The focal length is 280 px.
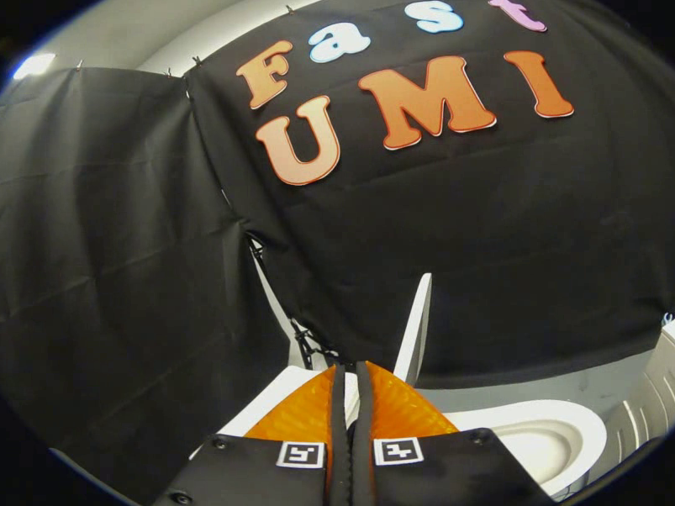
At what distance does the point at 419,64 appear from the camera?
670mm

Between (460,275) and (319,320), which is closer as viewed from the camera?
(460,275)

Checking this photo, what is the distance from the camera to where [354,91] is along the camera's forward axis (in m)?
0.79

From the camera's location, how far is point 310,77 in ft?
2.72

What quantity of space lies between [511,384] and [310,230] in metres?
1.08

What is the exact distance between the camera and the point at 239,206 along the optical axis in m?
1.13

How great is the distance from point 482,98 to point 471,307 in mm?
815

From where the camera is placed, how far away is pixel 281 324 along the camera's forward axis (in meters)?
1.31

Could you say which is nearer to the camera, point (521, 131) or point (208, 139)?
point (521, 131)

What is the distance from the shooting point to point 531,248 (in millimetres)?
730

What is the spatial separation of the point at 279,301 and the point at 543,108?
145.5 centimetres

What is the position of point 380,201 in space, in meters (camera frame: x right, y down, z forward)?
(0.143, -0.199, 0.902)

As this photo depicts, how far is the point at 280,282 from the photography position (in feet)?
4.28

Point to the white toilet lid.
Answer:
(416, 325)

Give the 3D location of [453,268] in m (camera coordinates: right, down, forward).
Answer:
(0.391, 0.060, 0.872)

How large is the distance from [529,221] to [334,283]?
0.80 meters

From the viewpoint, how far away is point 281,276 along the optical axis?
129.2 centimetres

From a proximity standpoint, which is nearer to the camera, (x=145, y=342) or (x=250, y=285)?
(x=145, y=342)
